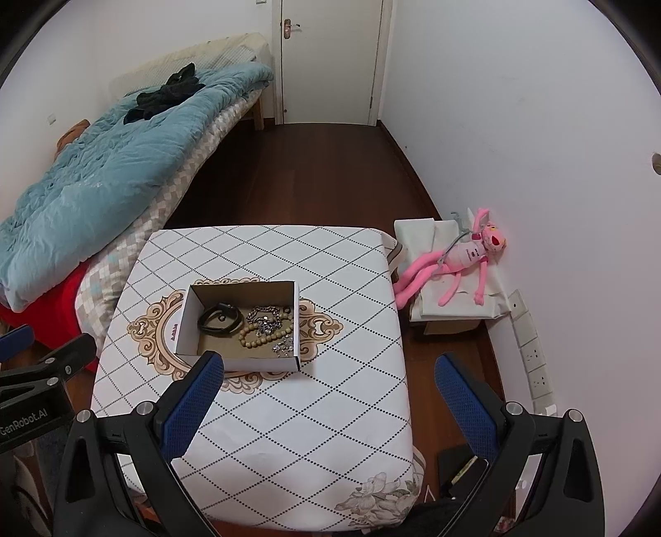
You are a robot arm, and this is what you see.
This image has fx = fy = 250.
Measured point to point, the white diamond-pattern cloth at x=331, y=397 and the small open cardboard box at x=184, y=326 are 24.1 cm apart.
In camera coordinates, the small open cardboard box at x=184, y=326 has a depth of 33.1 cm.
The white diamond-pattern cloth at x=331, y=397 appears at a camera distance of 34.3 cm.
Of the spot at x=111, y=278 and the pink plush toy at x=458, y=260, the camera is closer to the spot at x=111, y=278.
